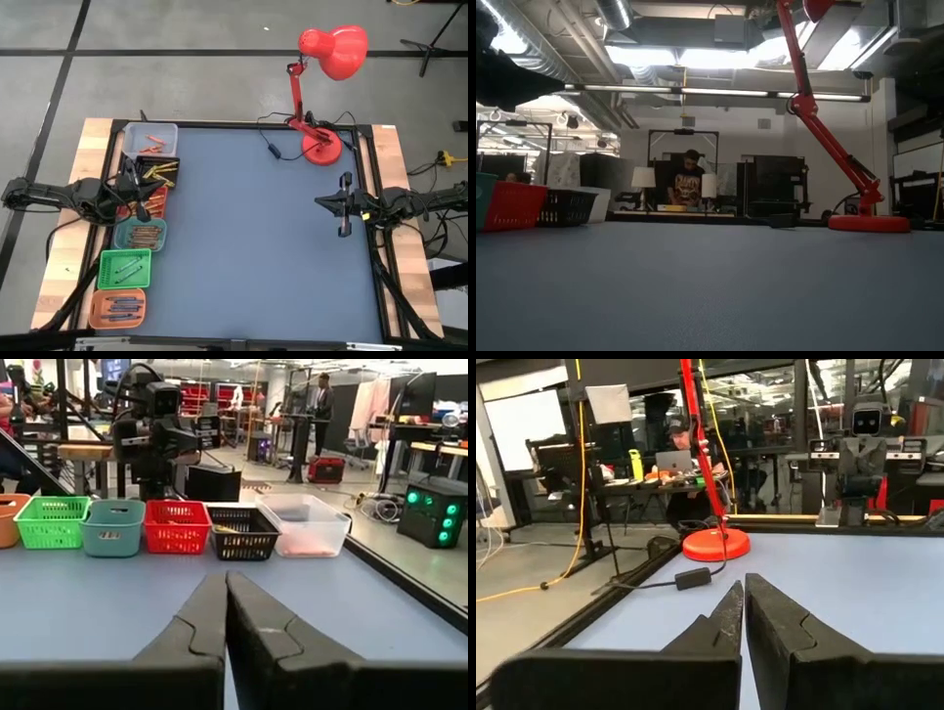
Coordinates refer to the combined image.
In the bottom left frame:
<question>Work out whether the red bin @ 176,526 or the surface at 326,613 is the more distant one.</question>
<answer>the red bin @ 176,526</answer>
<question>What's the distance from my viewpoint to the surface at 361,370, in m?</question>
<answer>4.686 m</answer>
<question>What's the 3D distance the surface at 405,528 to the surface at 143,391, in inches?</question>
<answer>134.7 in</answer>
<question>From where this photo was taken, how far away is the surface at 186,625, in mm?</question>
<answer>71 mm</answer>
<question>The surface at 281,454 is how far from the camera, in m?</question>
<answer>5.364 m</answer>
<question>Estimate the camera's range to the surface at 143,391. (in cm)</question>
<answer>59.1 cm</answer>
